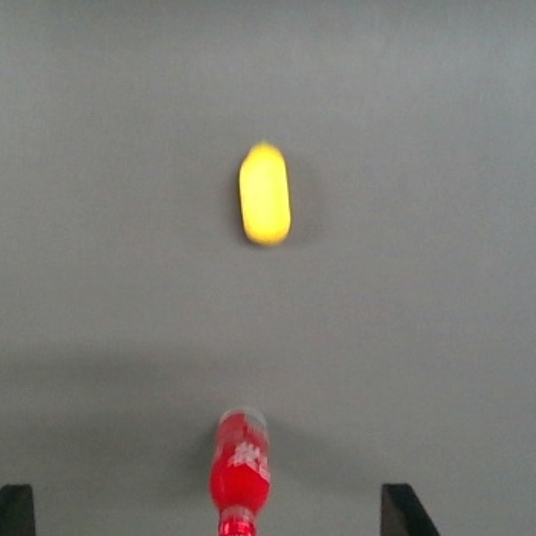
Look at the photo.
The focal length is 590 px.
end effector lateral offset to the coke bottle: right: 0.9 centimeters
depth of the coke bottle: 48.1 centimeters
